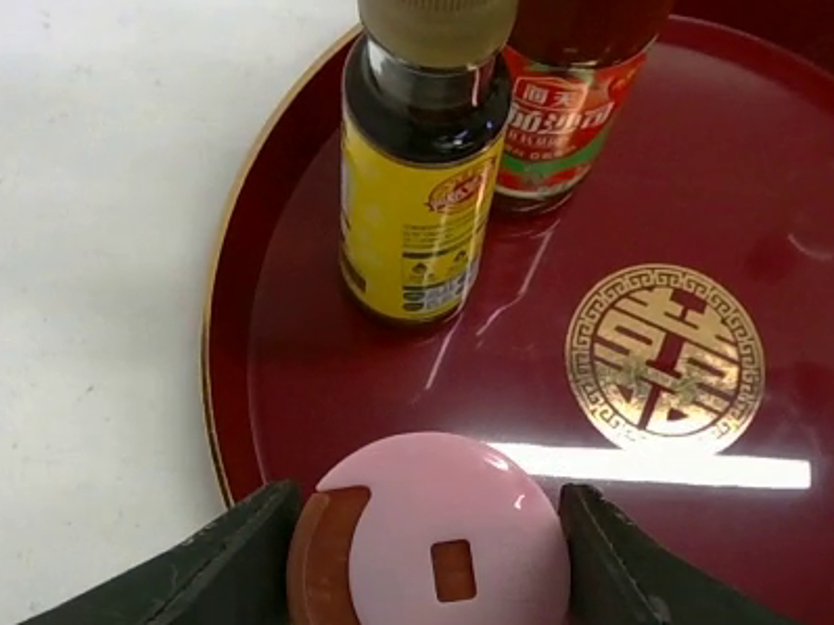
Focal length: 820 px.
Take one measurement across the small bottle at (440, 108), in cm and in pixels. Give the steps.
Physical span ≈ 3.4 cm
Edge pixels: (345, 98), (507, 116)
Apparent span = √((507 - 345)² + (116 - 98)²) = 163 px
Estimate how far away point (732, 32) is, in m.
0.31
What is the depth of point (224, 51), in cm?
29.0
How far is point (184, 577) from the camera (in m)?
0.10
